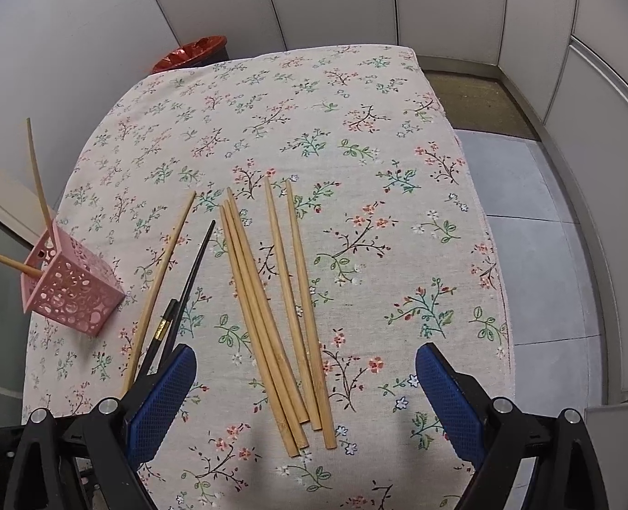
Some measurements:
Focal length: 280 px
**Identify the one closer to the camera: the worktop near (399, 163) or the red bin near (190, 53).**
worktop

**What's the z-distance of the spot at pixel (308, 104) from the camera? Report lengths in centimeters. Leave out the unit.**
33.2

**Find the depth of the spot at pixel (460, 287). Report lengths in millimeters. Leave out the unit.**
194

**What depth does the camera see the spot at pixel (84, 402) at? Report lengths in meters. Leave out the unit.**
0.200

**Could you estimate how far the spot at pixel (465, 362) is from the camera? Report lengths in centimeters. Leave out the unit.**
16.8

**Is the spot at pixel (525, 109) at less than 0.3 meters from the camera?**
No

